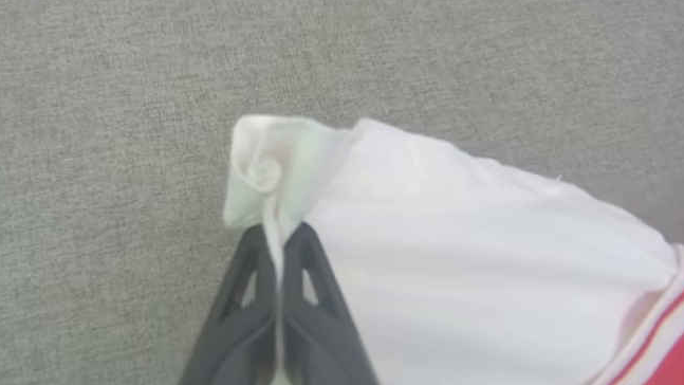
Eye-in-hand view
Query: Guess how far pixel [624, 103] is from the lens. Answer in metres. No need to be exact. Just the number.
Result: 0.24
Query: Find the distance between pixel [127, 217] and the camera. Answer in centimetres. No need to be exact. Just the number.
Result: 18
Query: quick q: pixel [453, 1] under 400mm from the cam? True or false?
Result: True.
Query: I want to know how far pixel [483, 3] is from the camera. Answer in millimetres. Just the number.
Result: 244
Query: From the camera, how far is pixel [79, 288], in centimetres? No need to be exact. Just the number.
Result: 17
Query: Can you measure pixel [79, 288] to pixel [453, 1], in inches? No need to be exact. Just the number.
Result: 8
